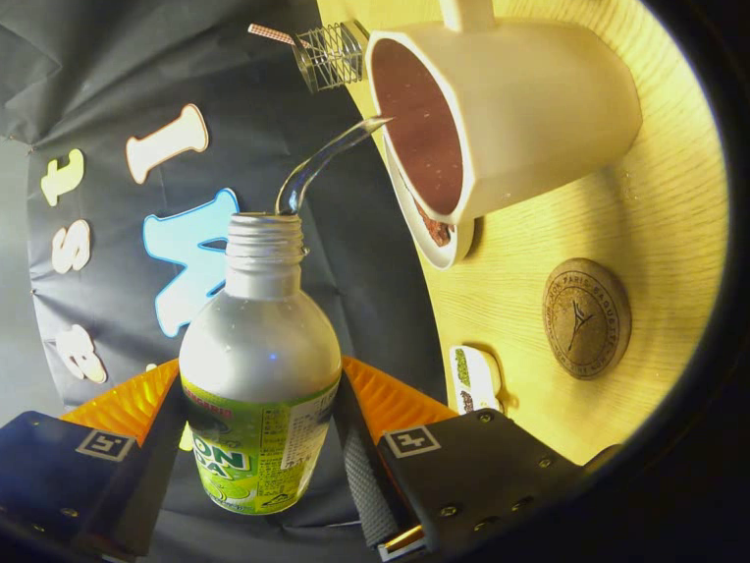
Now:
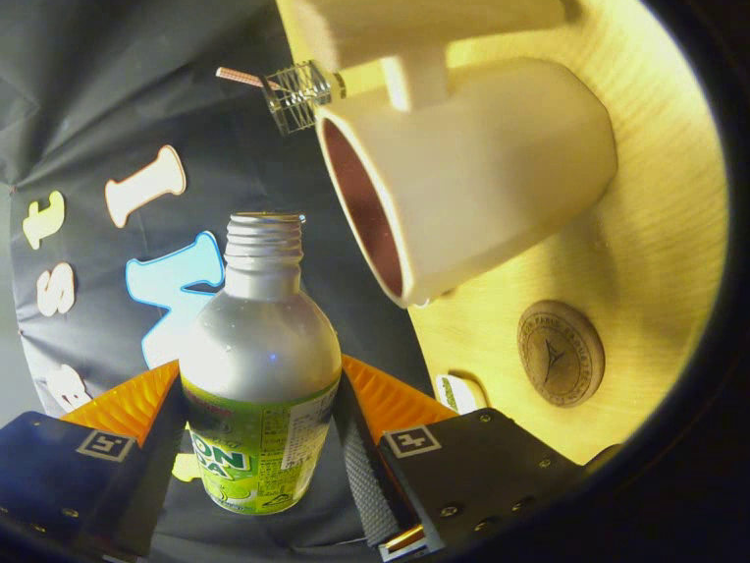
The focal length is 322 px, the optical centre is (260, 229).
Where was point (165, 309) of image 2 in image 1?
[181, 266]
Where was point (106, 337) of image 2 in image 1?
[120, 295]
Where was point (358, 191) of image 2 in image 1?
[408, 111]
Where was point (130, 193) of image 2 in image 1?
[151, 149]
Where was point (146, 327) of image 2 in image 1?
[161, 284]
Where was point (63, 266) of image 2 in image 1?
[80, 223]
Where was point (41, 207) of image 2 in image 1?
[60, 165]
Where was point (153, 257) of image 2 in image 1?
[172, 214]
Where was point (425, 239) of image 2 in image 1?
[485, 138]
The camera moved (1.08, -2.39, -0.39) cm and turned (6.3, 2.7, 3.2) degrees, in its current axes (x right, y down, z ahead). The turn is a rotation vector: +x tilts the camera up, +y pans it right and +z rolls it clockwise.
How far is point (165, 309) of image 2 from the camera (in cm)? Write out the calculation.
Match in image 1: (181, 266)
Lens distortion: too large to triangulate
Estimated depth ≈ 70.1 cm
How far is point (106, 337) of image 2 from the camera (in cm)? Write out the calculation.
Match in image 1: (120, 295)
Lens distortion: too large to triangulate
Estimated depth ≈ 74.8 cm
